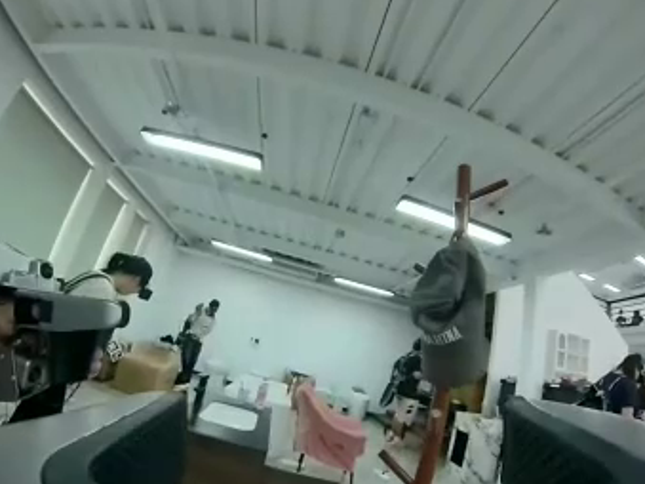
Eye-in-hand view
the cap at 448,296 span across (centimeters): 12.5
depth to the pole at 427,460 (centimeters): 45.5
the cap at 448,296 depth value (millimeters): 468
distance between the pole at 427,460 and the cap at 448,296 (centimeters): 31.0
